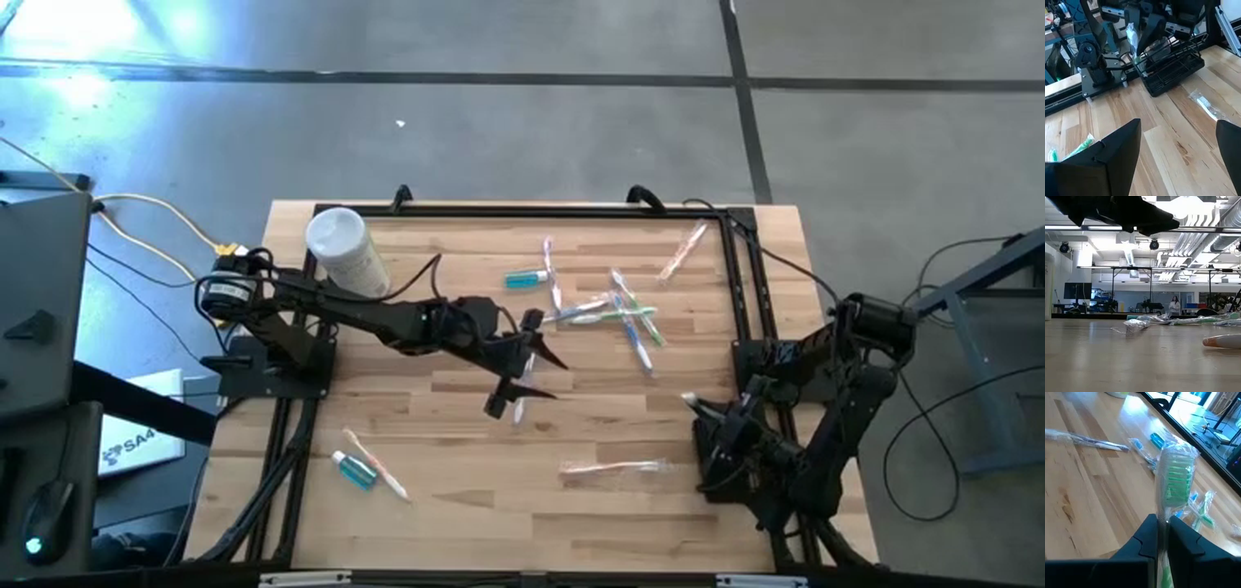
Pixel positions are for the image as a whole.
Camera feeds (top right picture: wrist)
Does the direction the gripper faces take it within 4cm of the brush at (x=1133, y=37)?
no
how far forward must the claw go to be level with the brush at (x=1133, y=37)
Around 22.1cm forward.
